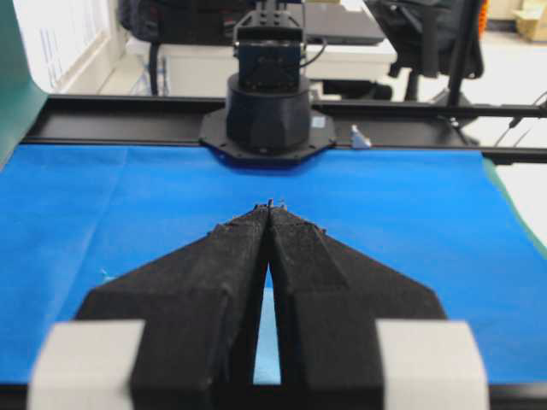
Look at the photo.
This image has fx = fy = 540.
In this picture, how far from the camera is the surface at (323, 209) in meters? Number only. 0.669
Which is farther from the spot the photo was taken from, the surface at (524, 29) or the surface at (14, 55)? surface at (524, 29)
I'd like the distance from the camera to the surface at (379, 159). Use meters. Number only. 0.780
Distance from the surface at (527, 121) to the surface at (168, 176) in meters? Number only. 0.616
